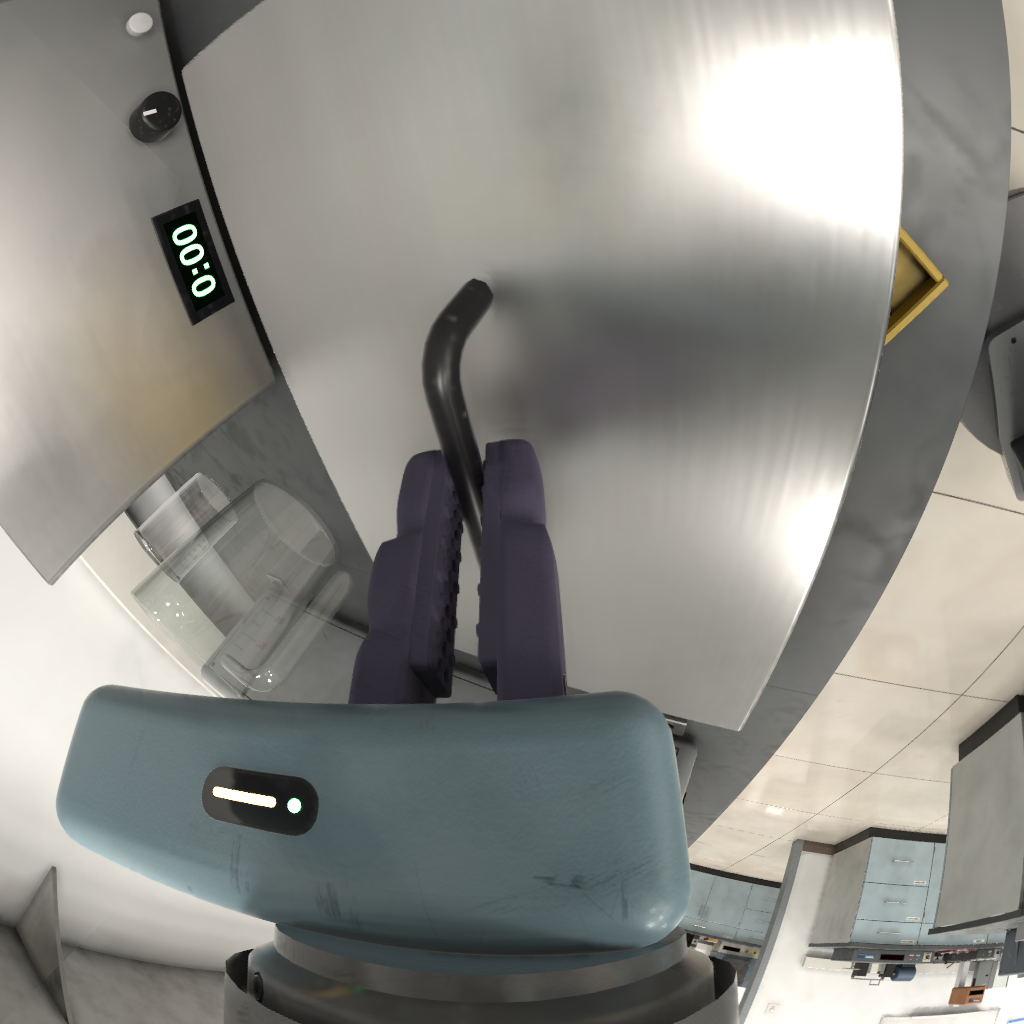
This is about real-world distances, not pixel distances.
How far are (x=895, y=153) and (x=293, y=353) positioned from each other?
160 millimetres

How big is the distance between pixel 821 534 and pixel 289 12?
0.176 metres

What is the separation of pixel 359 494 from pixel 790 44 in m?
0.180

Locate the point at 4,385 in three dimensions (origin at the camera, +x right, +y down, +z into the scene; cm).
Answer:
(-20.7, -5.2, 11.8)

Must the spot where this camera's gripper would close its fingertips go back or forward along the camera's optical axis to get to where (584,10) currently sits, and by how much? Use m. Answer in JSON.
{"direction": "back", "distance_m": 0.069}

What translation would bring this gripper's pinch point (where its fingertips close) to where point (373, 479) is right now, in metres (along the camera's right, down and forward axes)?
(-0.043, -0.001, 0.047)

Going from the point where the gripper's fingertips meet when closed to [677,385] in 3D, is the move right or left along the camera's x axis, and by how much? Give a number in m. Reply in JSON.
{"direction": "right", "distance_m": 0.039}

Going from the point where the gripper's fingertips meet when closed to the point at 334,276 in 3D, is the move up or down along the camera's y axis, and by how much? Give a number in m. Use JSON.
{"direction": "up", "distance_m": 0.051}

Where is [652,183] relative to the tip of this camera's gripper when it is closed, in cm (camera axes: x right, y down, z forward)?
(3.0, -4.6, -5.0)

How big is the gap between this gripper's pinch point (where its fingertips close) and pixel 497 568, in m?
0.038

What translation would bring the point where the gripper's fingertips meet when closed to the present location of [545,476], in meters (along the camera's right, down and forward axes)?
(0.014, 0.001, 0.010)

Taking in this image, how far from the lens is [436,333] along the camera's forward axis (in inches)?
3.54

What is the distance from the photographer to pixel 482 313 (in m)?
0.097

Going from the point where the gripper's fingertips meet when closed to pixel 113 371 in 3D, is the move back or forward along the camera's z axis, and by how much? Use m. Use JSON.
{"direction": "forward", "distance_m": 0.047}

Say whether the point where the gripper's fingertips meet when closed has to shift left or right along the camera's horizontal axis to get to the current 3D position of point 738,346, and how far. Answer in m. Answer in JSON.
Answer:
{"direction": "right", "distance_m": 0.048}

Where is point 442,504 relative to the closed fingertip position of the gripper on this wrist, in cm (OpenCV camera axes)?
(-0.9, 0.9, -1.7)

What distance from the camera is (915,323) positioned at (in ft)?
0.359

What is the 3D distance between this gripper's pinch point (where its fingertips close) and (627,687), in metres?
0.119

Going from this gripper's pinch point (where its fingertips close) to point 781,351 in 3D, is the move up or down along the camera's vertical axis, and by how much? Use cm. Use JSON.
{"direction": "up", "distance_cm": 1.9}

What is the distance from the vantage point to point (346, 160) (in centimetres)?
8.7
